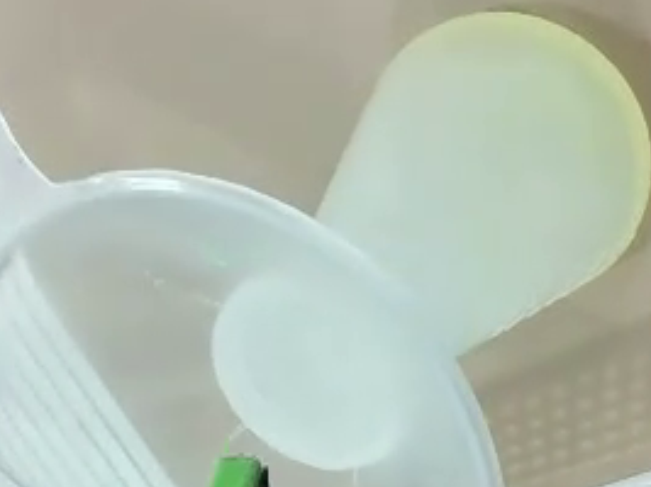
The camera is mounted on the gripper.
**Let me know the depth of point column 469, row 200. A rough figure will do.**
~328 millimetres

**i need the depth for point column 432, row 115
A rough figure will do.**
~321 millimetres

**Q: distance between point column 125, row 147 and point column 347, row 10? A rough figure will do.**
~128 millimetres

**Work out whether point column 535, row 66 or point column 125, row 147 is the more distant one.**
point column 125, row 147

